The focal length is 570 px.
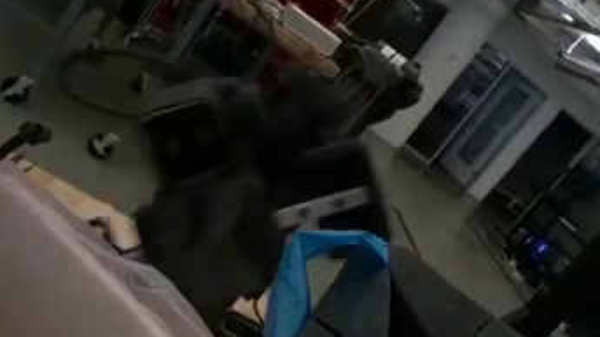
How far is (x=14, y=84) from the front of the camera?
2.563 metres

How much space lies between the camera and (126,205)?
2.478m

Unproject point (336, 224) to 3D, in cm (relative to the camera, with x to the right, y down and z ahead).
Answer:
(2.1, 3.1, 31.8)

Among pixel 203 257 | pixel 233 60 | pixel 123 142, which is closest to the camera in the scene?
pixel 203 257

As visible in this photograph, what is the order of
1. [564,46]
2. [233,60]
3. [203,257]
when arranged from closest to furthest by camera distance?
[203,257] < [233,60] < [564,46]

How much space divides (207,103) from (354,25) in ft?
14.813

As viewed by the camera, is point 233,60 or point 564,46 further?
point 564,46

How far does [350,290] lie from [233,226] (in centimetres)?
21.4

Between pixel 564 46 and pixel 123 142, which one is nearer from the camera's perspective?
pixel 123 142

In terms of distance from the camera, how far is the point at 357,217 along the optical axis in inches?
12.57

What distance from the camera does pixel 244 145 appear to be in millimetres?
327

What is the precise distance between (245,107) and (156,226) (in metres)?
0.084

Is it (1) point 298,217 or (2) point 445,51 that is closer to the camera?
(1) point 298,217

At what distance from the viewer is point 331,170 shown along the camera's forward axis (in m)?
0.319

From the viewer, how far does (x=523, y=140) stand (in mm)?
5197

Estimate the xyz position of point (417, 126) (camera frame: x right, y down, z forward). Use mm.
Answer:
(1176, -419, 5607)

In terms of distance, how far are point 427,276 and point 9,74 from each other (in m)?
3.052

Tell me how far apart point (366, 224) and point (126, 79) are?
3512 mm

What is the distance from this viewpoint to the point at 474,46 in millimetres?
5325

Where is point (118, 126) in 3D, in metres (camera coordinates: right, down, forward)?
(-0.930, -0.215, 2.979)

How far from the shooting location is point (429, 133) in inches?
218.59

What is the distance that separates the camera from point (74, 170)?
2447 millimetres

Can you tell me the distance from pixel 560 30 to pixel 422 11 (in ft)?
4.238
